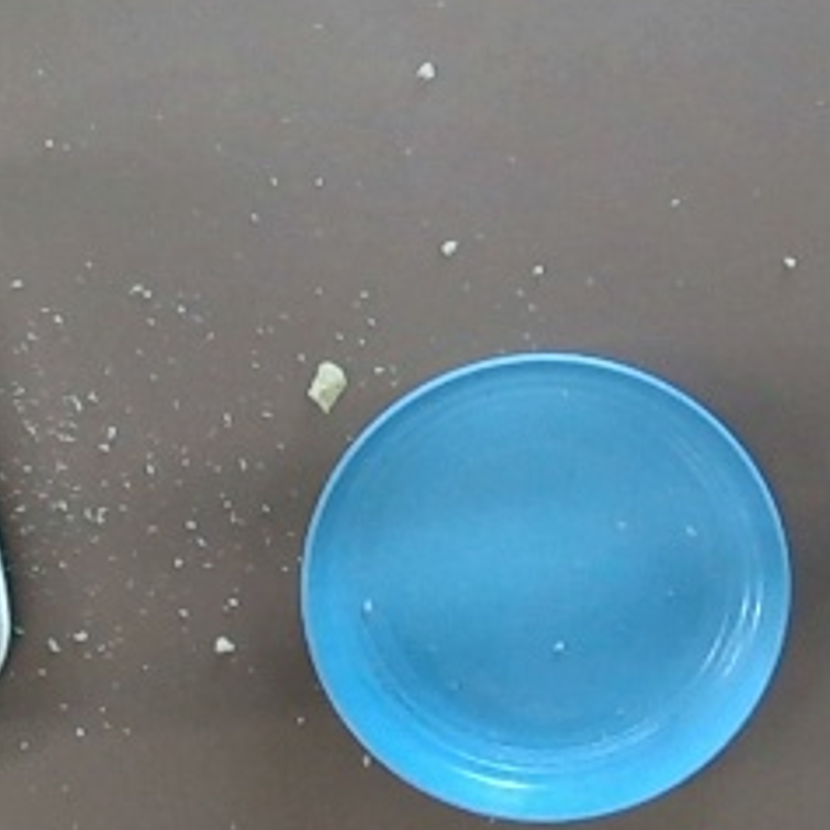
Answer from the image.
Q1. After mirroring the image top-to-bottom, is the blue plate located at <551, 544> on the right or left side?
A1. right

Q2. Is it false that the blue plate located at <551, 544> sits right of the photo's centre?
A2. no

